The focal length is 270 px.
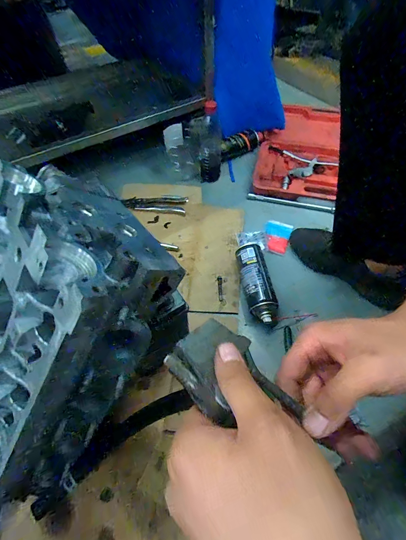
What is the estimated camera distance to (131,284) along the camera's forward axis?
0.25 m

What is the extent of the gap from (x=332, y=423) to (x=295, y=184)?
29.16 inches

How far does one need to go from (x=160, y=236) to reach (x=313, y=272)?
40.0cm

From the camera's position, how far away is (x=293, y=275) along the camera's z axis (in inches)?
26.96

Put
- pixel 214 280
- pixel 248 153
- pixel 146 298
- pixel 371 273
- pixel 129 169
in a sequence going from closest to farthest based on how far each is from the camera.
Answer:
pixel 146 298
pixel 371 273
pixel 214 280
pixel 129 169
pixel 248 153

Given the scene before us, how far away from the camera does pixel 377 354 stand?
0.19 metres

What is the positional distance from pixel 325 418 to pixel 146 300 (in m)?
0.18

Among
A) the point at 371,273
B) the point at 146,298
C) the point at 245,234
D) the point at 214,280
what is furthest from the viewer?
the point at 245,234

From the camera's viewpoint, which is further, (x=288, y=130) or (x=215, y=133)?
(x=288, y=130)

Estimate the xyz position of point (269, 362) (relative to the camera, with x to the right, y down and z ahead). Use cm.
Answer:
(13.9, 19.5, 57.3)

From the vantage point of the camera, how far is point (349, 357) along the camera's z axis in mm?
199

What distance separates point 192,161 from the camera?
0.89m

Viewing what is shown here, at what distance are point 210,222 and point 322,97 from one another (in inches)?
25.78

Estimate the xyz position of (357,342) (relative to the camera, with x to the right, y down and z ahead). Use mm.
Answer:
(116, 55, 205)

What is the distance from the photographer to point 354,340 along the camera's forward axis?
0.21 metres

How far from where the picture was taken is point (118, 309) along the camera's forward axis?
0.841 ft

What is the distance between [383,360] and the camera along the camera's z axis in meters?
0.18

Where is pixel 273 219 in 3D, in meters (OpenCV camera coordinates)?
(0.198, -0.141, 0.759)

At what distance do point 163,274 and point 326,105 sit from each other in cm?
104.9

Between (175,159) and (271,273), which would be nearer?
(271,273)

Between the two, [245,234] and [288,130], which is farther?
[288,130]

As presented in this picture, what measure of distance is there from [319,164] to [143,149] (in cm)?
53.0

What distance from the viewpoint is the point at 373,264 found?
0.54 m
